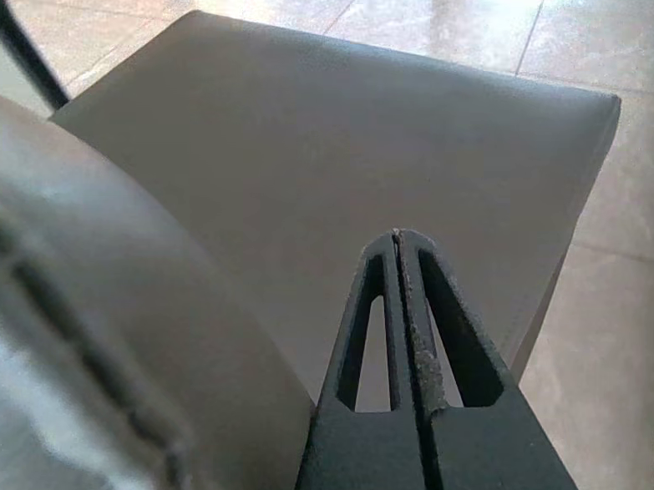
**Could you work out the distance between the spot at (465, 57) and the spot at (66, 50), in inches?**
Approximately 48.7 in.

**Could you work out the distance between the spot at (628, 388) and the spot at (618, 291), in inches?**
Approximately 7.7 in.

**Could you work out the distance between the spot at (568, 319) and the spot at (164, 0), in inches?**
Approximately 67.9 in.

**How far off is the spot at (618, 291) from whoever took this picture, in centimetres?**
Close to 94.2 cm.

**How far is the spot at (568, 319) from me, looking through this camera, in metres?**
The camera is 0.916 m from the spot at (568, 319).

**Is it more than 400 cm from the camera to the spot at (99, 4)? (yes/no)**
No

